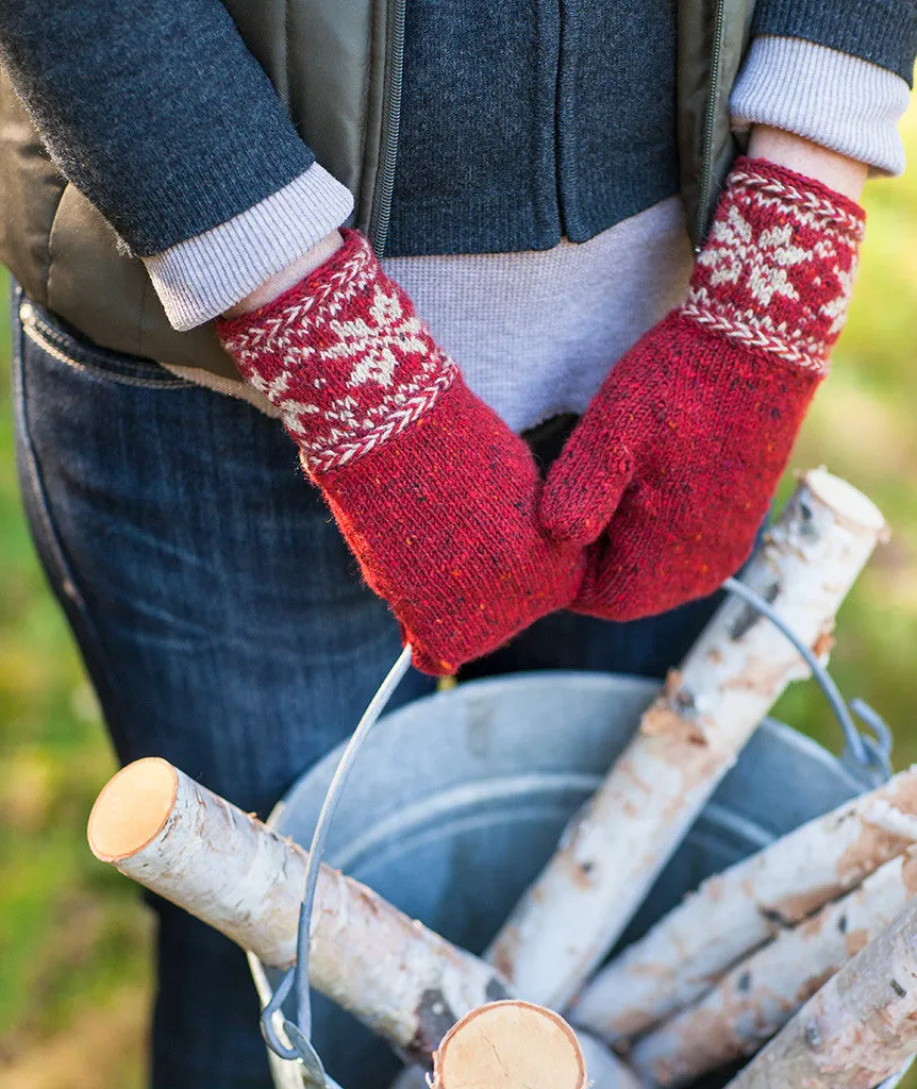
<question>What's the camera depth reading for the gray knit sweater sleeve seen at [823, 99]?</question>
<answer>roughly 85.3 cm</answer>
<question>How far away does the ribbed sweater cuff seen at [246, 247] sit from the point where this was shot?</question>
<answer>roughly 78.4 cm</answer>
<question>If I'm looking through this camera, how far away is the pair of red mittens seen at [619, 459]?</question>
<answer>roughly 85.1 cm</answer>
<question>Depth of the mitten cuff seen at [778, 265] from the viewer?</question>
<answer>roughly 84.9 cm</answer>
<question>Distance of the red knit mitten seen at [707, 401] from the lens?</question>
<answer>roughly 86.7 cm</answer>
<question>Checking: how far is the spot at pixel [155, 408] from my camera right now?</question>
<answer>roughly 89.7 cm</answer>
